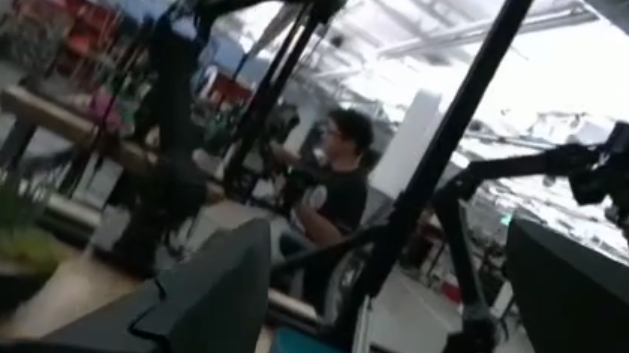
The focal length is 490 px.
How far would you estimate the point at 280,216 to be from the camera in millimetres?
2160

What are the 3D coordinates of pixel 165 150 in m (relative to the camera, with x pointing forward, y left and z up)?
(0.764, 0.226, 0.041)

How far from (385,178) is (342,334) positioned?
12.009ft

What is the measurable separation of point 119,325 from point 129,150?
1812 mm

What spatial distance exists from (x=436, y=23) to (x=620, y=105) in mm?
1724

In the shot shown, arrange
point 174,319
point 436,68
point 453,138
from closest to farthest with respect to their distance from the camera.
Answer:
point 174,319 → point 453,138 → point 436,68

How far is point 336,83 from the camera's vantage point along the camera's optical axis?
4612 millimetres

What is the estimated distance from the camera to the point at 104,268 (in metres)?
0.708

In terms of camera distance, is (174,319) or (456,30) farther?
(456,30)

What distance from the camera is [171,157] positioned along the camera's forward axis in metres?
0.751

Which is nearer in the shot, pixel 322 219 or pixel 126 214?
pixel 126 214

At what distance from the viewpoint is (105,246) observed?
72.2 centimetres

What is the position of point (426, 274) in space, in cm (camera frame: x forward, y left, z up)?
(448.2, -104.7, -91.0)

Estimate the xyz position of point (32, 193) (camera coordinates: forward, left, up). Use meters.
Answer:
(0.539, 0.298, -0.018)

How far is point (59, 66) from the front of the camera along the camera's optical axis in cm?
472.8

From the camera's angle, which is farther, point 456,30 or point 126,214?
point 456,30

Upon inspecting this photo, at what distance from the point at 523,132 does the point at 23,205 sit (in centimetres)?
453.9

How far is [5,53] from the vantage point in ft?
15.450

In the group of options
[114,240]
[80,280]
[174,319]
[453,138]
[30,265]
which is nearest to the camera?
[174,319]

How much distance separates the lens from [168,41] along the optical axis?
818mm

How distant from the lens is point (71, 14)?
184.01 inches

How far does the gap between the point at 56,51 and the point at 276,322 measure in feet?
15.667
